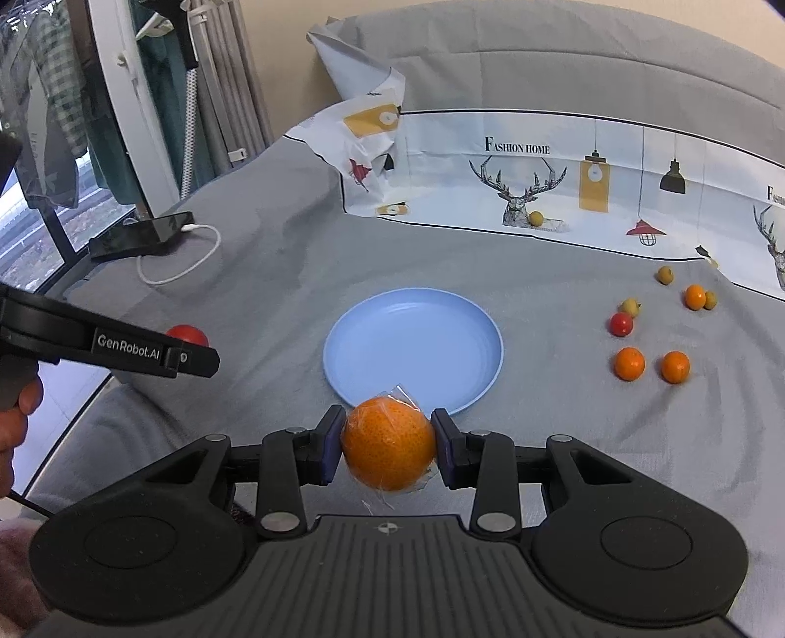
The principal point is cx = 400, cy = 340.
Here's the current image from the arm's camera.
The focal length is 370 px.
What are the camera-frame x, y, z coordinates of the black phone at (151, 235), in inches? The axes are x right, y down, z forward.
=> (-11.5, -4.5, 14.6)
